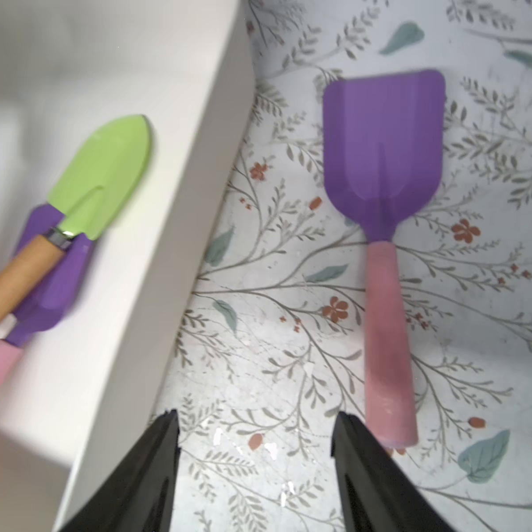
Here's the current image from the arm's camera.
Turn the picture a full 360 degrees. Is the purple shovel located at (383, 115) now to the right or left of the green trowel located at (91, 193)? Right.
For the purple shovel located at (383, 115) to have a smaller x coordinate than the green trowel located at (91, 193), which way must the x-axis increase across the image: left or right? Left.
